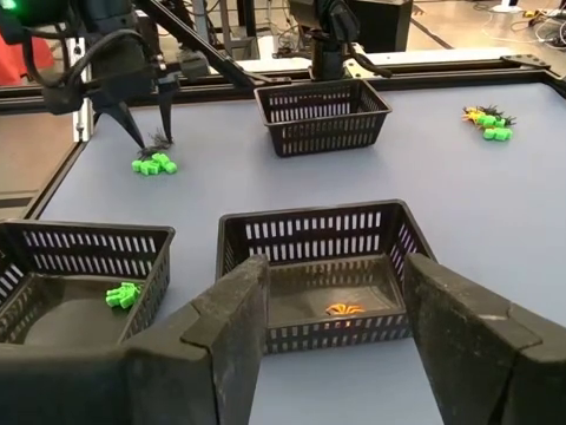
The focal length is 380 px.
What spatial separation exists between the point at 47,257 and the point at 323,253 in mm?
237

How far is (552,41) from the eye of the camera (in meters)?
3.349

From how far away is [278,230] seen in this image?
32.4cm

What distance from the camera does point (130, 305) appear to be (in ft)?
1.026

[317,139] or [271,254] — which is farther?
[317,139]

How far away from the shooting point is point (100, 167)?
19.25 inches

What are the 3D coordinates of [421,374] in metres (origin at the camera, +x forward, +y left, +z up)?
(0.258, -0.095, -0.111)

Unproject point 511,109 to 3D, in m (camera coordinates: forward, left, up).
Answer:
(0.557, -0.341, 0.154)

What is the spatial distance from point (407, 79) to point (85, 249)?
533mm

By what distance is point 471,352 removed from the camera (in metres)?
0.070

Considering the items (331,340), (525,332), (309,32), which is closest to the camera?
(525,332)

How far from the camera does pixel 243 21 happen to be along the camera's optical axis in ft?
10.707

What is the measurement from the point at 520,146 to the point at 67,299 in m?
0.528

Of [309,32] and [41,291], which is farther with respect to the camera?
[309,32]

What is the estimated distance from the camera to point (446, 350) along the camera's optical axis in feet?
0.262

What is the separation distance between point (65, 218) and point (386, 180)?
1.149 feet

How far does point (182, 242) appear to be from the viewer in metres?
0.376

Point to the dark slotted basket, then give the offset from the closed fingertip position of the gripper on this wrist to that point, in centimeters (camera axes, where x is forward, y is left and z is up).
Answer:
(324, 236), offset (21.9, -2.1, -0.2)

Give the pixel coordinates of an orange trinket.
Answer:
(339, 309)
